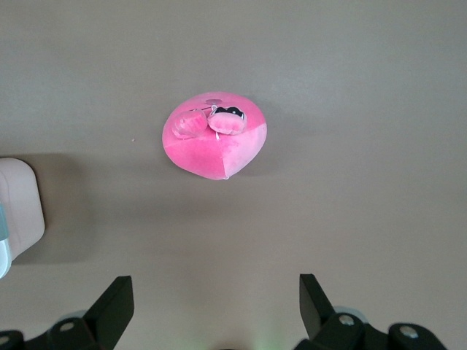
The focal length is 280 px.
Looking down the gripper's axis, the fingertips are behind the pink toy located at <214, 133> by 27.6 cm.
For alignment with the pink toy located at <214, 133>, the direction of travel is left.
